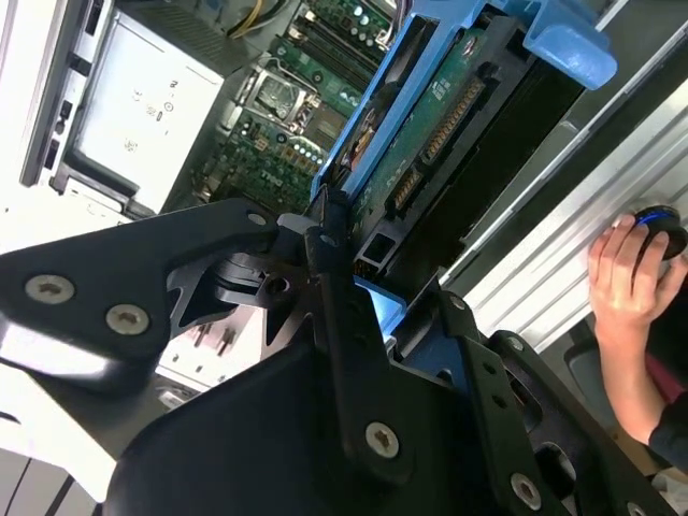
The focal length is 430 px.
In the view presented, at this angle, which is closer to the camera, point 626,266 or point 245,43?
point 245,43

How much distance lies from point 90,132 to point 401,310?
0.308m

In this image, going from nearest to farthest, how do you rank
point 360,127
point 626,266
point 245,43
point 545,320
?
point 360,127 < point 245,43 < point 626,266 < point 545,320

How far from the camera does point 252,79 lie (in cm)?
41.0

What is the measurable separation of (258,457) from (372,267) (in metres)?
0.074

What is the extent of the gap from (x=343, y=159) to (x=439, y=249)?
0.224ft

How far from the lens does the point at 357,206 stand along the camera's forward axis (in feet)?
0.456

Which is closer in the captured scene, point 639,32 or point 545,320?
point 639,32

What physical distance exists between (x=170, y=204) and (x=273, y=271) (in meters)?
0.310

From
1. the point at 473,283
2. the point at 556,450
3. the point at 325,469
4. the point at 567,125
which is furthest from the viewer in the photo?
the point at 473,283

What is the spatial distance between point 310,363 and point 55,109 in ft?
1.065

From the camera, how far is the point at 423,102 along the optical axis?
4.89 inches

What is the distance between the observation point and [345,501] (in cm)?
5.9

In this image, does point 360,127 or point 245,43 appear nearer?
point 360,127

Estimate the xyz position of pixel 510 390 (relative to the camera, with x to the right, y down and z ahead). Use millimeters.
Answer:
(36, 29, 90)

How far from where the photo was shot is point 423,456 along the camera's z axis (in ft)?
0.232

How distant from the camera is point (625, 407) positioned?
67.3 centimetres

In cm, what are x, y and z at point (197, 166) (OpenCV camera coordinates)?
(-14.5, -9.0, 42.8)

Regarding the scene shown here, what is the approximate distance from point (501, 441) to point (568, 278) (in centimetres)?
57.1

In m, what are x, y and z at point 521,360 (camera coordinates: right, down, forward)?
(0.048, 0.028, 0.112)

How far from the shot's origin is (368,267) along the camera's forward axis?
0.127 m

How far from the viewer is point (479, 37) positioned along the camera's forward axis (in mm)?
107

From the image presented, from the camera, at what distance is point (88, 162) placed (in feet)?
1.101
